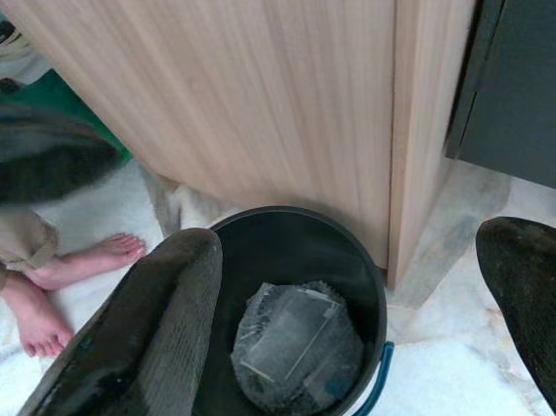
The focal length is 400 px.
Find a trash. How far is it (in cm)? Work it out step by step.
Location: (288, 345)
Opposite edges: (235, 371), (351, 322)
Size in pixels = √((351 - 235)² + (371 - 322)²) = 126 px
True size ≈ 19.0 cm
Depth = focal length · true size / size in pixels = 400 · 19.0 / 126 = 60.3 cm
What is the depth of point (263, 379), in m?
0.584
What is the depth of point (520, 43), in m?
0.399
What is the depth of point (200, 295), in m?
0.080
